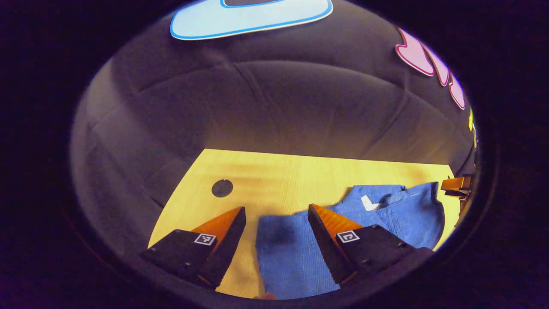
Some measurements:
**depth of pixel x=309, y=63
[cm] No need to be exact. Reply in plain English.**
Seen from the camera, pixel x=309, y=63 lies at a depth of 15 centimeters.

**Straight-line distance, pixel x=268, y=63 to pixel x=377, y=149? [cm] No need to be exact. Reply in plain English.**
The estimated distance from pixel x=377, y=149 to pixel x=268, y=63 is 32 centimeters.

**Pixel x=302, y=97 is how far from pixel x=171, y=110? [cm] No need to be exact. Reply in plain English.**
In the real scene, pixel x=171, y=110 and pixel x=302, y=97 are separated by 32 centimeters, point to point.

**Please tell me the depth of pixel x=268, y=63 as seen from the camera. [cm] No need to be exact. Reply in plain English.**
Pixel x=268, y=63 appears at a camera distance of 16 centimeters.

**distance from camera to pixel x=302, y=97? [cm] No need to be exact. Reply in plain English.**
In camera coordinates, pixel x=302, y=97 has a depth of 20 centimeters.

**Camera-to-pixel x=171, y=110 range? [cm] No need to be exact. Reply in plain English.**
Relative to the camera, pixel x=171, y=110 sits at a depth of 26 centimeters.

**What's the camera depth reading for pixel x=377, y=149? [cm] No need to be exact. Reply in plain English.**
The z-distance from the camera to pixel x=377, y=149 is 27 centimeters.

